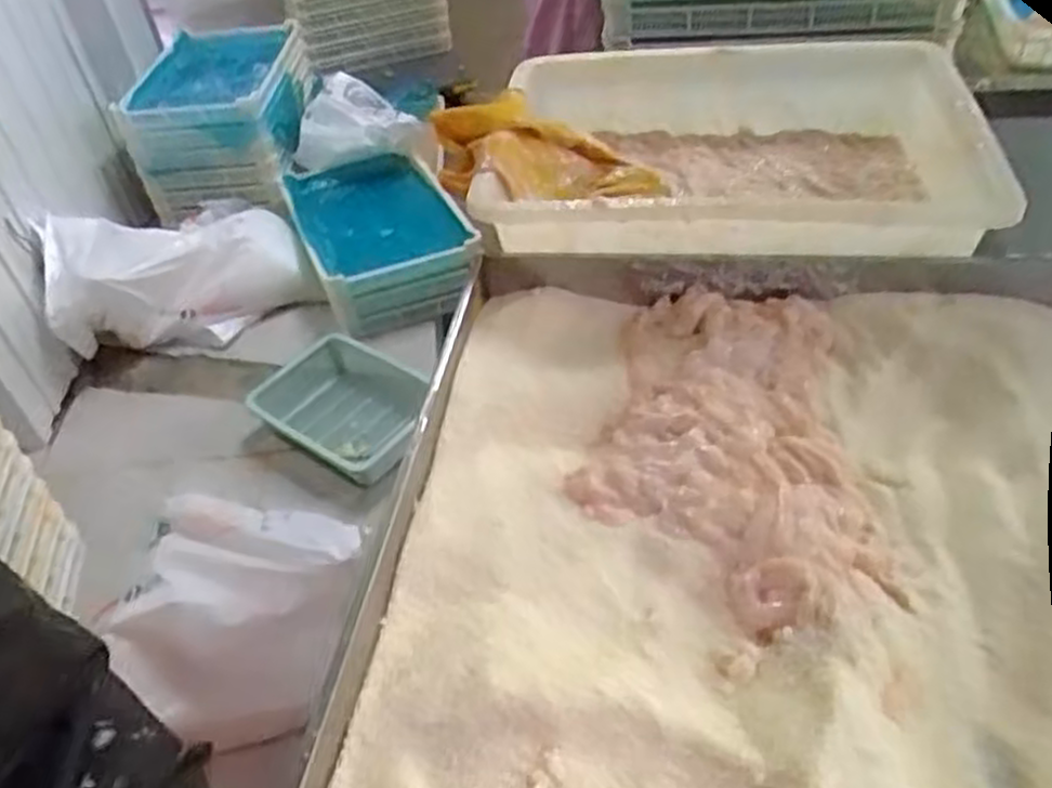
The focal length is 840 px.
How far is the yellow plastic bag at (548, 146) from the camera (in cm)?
91.3
